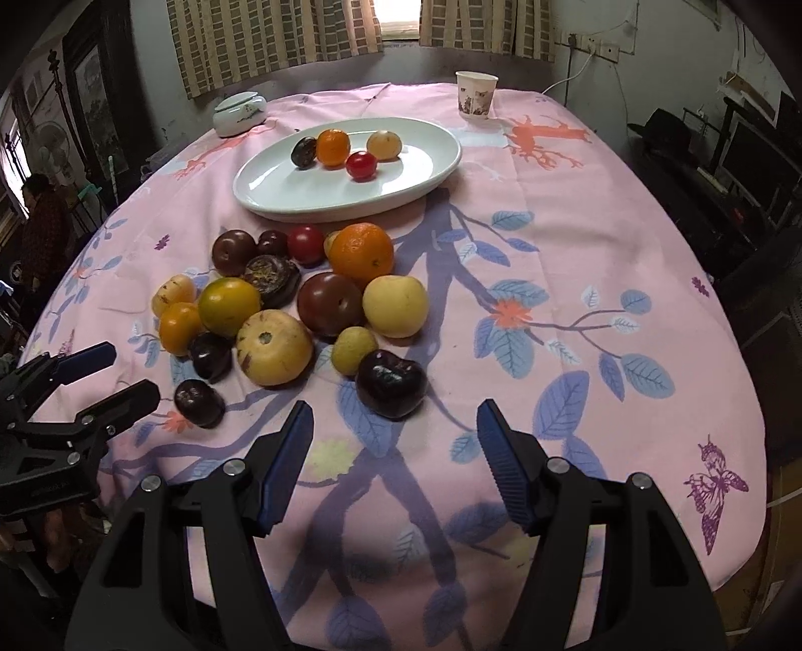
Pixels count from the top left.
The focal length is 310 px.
Operator: where is the paper cup relative to the camera? answer as x, y, z in cm, using x right, y up, z backward.
Robot: (13.0, 38.3, -39.2)
Operator: Report the vector from the camera to the lidded ceramic jar as three numbers in cm, with axes x right, y up, z backward.
Robot: (-34.6, 46.4, -49.6)
